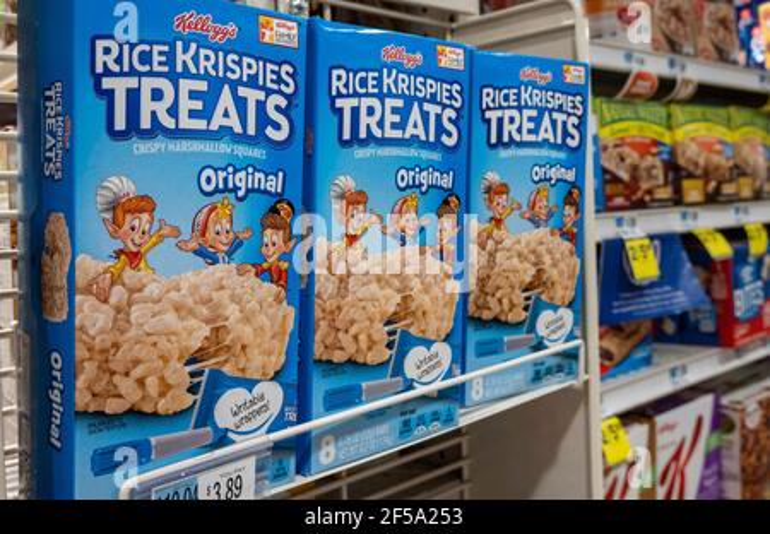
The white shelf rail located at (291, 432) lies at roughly 50.0cm from the camera.
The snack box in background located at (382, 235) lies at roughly 54.4cm from the camera.
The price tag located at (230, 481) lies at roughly 48.8cm from the camera.
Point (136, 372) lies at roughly 45.7cm from the camera.
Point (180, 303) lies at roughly 46.7cm from the camera.
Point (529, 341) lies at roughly 63.6cm from the camera.
